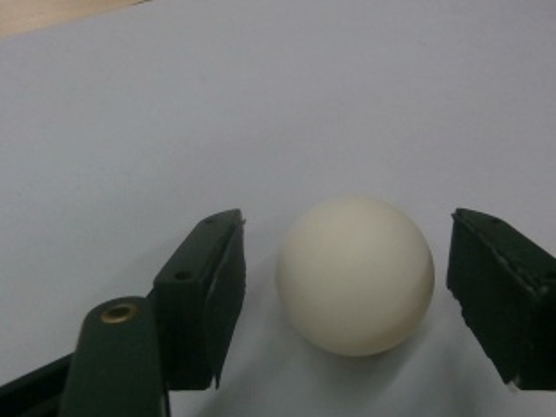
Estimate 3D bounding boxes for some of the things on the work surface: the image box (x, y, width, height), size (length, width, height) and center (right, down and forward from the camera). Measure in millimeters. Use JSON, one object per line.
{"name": "white ball", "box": [276, 198, 159, 158], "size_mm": [35, 28, 38], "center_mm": [18, 21, 95]}

